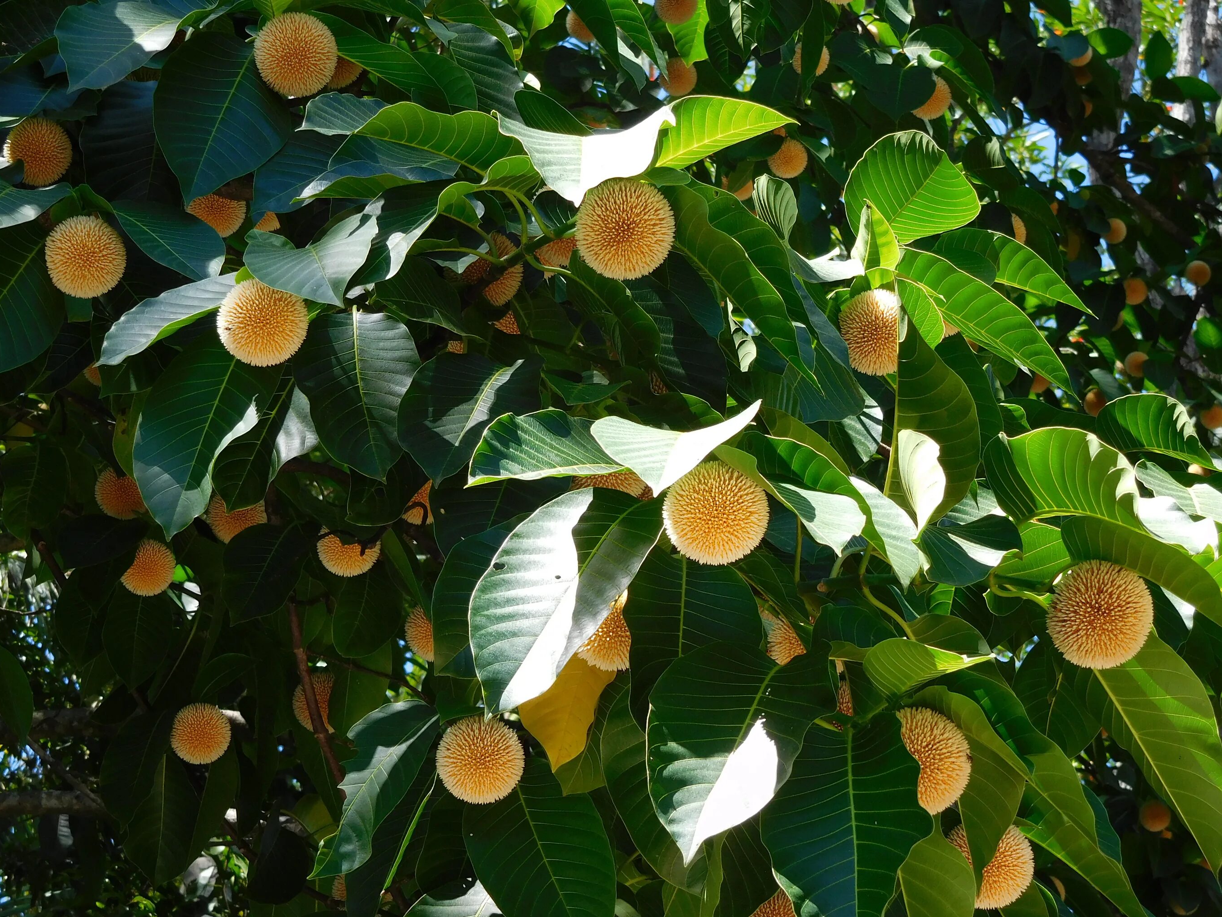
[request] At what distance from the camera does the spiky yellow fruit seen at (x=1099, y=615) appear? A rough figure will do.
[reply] 37 inches
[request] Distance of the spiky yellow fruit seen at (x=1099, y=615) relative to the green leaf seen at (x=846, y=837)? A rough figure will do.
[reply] 7 inches
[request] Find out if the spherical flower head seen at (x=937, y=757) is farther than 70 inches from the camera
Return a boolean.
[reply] false
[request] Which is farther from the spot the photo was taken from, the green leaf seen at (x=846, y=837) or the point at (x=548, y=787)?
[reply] the point at (x=548, y=787)
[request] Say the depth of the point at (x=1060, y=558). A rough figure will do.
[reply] 38 inches
